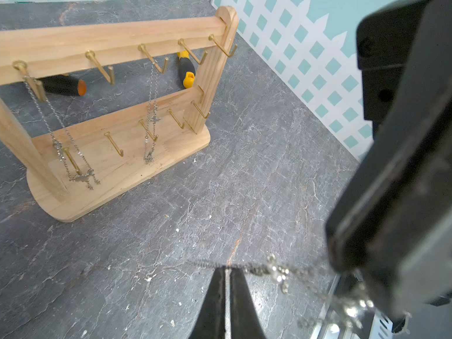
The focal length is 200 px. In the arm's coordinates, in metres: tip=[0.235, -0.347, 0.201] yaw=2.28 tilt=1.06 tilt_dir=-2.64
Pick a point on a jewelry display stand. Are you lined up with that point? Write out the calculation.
Jewelry display stand: at (58, 50)
Going straight down, the gripper lands at: (175, 291)
Gap right in the image ≈ -0.117 m
Gap up in the image ≈ 0.122 m
Image right, in the arm's axes = (cos(yaw), sin(yaw)) = (cos(2.28), sin(2.28)) = (-0.651, 0.759)
Image up, in the arm's axes = (-sin(yaw), cos(yaw)) = (-0.759, -0.651)
Move = gap right * image right + gap up * image up = -0.117 * (-0.651, 0.759) + 0.122 * (-0.759, -0.651) = (-0.016, -0.168) m
New position = tip + move = (0.235, -0.347) + (-0.016, -0.168) = (0.219, -0.515) m
Length of the move = sqrt((-0.016)^2 + (-0.168)^2) = 0.169 m
Lined up (within 0.02 m)? 0.169 >= 0.02, so no
